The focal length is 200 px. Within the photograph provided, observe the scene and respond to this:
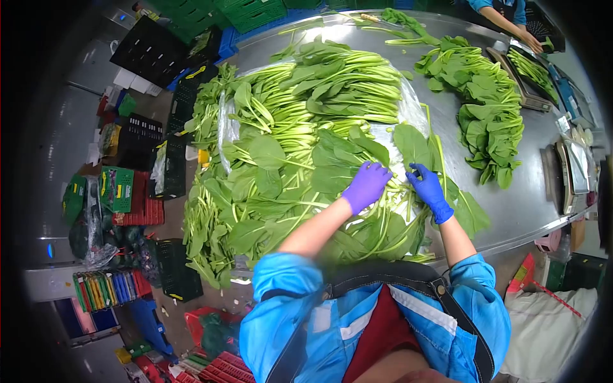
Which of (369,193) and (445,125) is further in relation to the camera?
(445,125)

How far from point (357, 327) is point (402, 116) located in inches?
22.85

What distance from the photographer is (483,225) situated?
1.437ft

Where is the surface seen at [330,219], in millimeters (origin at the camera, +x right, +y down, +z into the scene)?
(30, 30, 402)

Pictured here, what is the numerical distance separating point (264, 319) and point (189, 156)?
1.584m

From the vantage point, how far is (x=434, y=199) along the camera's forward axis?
14.96 inches

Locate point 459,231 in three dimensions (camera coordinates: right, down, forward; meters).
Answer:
(0.308, 0.059, 0.337)

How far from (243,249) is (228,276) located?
38.5 centimetres

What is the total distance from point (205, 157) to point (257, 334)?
1.029 meters

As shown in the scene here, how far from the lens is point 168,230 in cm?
194.1

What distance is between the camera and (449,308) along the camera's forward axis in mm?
195

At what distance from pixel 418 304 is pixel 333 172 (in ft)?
1.352

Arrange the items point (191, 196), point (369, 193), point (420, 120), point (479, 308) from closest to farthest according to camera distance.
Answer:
point (479, 308)
point (369, 193)
point (420, 120)
point (191, 196)

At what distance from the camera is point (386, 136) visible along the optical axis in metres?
0.544

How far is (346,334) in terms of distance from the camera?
17.8cm

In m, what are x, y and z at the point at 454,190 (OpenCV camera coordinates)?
(0.417, -0.042, 0.479)

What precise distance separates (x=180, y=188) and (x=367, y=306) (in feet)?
6.406

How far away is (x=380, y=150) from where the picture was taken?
1.714 ft

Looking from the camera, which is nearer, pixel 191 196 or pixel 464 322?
pixel 464 322

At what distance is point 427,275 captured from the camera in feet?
0.888

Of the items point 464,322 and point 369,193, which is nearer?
point 464,322

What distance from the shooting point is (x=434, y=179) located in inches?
15.81

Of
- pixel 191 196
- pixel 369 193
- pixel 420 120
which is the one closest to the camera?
pixel 369 193
